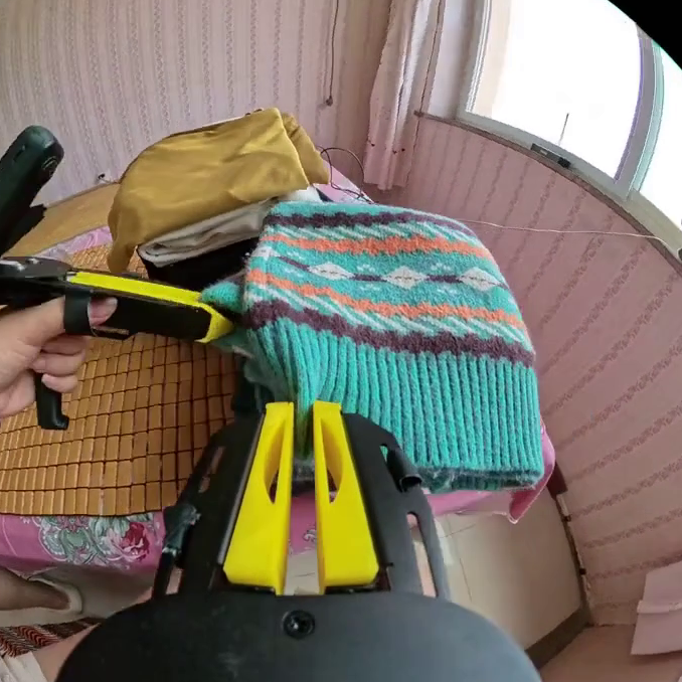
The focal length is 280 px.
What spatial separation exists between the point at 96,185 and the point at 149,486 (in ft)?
7.46

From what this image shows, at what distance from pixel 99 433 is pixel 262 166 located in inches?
20.73

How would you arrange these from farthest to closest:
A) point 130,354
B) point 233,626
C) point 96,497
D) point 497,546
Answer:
point 497,546, point 130,354, point 96,497, point 233,626

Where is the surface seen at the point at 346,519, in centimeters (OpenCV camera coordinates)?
(0.3, 4.6, 6.3)

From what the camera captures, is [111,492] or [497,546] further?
[497,546]

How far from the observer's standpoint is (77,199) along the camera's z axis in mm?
1269

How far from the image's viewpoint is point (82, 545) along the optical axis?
0.24 metres

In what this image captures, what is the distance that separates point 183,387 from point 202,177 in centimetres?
36.5

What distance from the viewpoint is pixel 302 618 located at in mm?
35

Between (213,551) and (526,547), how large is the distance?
141.6 centimetres

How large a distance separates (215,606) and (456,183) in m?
1.79

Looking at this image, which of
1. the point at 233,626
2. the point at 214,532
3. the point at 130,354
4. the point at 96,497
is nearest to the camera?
the point at 233,626

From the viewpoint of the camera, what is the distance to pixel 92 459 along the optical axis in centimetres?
32.7

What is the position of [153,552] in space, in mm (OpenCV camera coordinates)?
(-281, 312, 280)

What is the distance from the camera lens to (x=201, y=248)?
42.5 centimetres

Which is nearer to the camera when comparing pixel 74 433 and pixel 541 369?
pixel 74 433

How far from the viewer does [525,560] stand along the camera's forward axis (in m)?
0.82

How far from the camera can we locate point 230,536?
0.180 feet

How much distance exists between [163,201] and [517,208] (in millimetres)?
1346

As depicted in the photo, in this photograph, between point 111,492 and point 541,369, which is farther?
point 541,369

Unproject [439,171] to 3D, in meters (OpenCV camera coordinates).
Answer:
(0.591, -1.006, 1.503)

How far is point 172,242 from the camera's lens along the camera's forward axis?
38.6 cm

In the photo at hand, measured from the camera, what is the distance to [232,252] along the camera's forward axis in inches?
18.10
